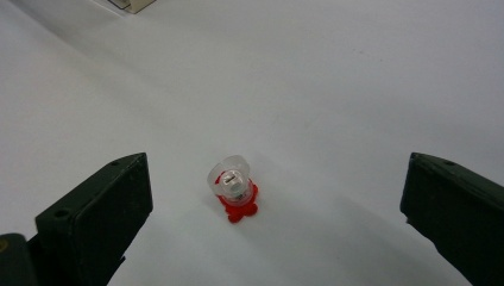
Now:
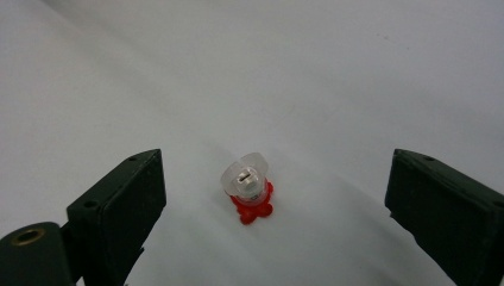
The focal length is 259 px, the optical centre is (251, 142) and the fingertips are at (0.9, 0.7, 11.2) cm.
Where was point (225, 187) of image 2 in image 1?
[213, 189]
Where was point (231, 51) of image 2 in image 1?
[221, 70]
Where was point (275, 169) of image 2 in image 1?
[260, 173]
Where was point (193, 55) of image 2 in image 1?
[187, 75]
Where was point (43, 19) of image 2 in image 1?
[55, 51]
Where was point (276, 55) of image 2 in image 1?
[262, 72]
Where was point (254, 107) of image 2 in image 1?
[242, 118]
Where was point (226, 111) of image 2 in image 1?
[216, 122]
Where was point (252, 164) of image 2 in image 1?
[235, 166]
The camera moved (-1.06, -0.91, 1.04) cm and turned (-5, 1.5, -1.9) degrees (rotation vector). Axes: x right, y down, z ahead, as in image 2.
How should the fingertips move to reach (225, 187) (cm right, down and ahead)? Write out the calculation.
Same point in image 1: (213, 189)
Lens distortion: small
Without the rotation = (213, 189) rotated by (5, -1.5, 1.9) degrees = (205, 165)
Disparity in y = 165 - 187 = -22 px
Pixels from centre = 165 - 142 = 23 px
Depth = (focal length * move down - pixels from centre * move ahead) / disparity = (259 * (-0.91) - 23 * 1.04) / (-22) = (-235.69 - 23.92) / (-22) = -259.61 / (-22) = 11.8 cm
Right of the camera = (x - centre x) * depth / focal length = (225 - 251) * 11.8 / 259 = -1.2 cm
Down from the camera = (y - centre y) * depth / focal length = (187 - 142) * 11.8 / 259 = 2.1 cm
From the fingertips = (right, down, depth) - fingertips = (-1.2, 2.1, 11.8) - (0.9, 0.7, 11.2) = (-2.1, 1.4, 0.6) cm
Between the fingers? maybe
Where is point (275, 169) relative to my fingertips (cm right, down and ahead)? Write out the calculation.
Same point in image 1: (260, 173)
Lens distortion: small
Without the rotation = (260, 173) rotated by (5, -1.5, 1.9) degrees = (253, 150)
Disparity in x = 253 - 275 = -22 px
Pixels from centre = 253 - 251 = 2 px
Depth = (focal length * move right - pixels from centre * move ahead) / disparity = (259 * (-1.06) - 2 * 1.04) / (-22) = (-274.54 - 2.08) / (-22) = -276.62 / (-22) = 12.6 cm
Right of the camera = (x - centre x) * depth / focal length = (275 - 251) * 12.6 / 259 = 1.2 cm
Down from the camera = (y - centre y) * depth / focal length = (169 - 142) * 12.6 / 259 = 1.3 cm
From the fingertips = (right, down, depth) - fingertips = (1.2, 1.3, 12.6) - (0.9, 0.7, 11.2) = (0.3, 0.6, 1.4) cm
Between the fingers? maybe
